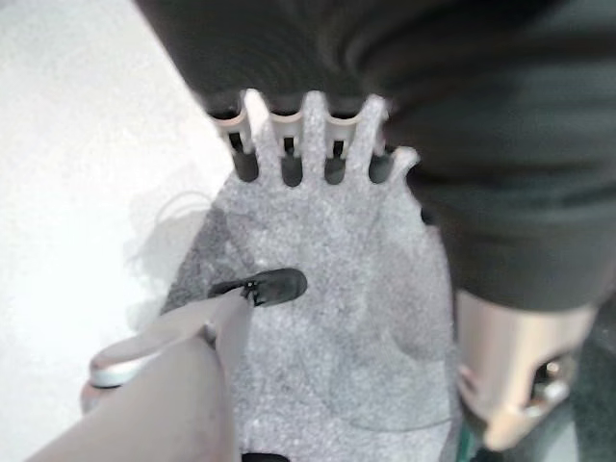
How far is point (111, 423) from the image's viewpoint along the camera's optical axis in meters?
0.153

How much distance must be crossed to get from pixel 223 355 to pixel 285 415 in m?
0.394

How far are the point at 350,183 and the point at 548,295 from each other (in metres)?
0.592

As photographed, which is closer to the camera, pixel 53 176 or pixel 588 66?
pixel 588 66

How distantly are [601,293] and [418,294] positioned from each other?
632 mm

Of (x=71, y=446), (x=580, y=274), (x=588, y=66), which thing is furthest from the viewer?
(x=71, y=446)

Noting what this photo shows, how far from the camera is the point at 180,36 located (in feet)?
0.241

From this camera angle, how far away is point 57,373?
0.537m

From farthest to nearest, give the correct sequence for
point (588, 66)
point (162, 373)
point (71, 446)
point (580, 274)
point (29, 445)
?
point (29, 445)
point (162, 373)
point (71, 446)
point (580, 274)
point (588, 66)

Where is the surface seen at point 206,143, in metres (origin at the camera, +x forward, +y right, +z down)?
(0.590, -0.214, -0.201)

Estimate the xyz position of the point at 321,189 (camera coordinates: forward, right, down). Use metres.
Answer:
(0.634, 0.013, -0.122)

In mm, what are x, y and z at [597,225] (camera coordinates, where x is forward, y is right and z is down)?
(53, 49, -4)

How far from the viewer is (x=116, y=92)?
1.856 ft

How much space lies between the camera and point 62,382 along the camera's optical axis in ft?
1.766

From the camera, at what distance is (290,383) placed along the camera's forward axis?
2.004ft

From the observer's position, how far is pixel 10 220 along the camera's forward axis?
528 mm

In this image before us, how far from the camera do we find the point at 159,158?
1.887 ft

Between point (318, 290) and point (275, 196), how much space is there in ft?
0.695

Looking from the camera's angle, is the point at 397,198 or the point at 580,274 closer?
the point at 580,274

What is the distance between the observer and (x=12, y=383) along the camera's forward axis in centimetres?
52.3

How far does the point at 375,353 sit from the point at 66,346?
0.589 meters

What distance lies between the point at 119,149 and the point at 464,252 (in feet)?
2.176

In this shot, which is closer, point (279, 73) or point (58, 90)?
point (279, 73)
